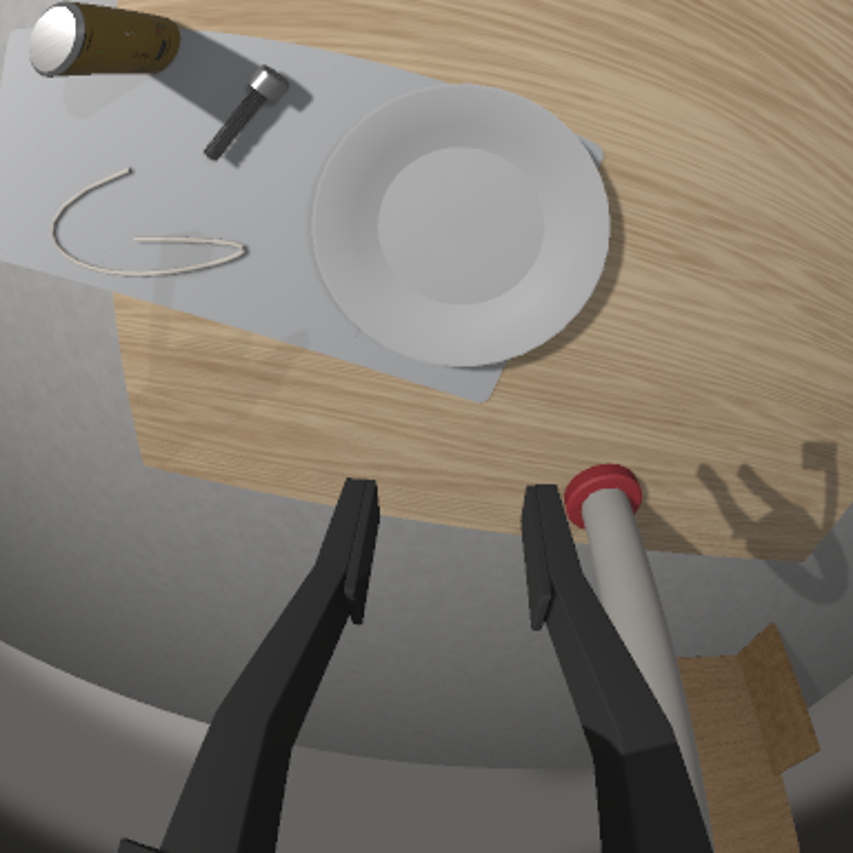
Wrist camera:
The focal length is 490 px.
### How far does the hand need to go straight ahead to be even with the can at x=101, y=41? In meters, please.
0.201 meters

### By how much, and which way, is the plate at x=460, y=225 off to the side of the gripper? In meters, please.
Right 0.002 meters

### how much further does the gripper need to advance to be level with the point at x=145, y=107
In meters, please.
0.311 meters

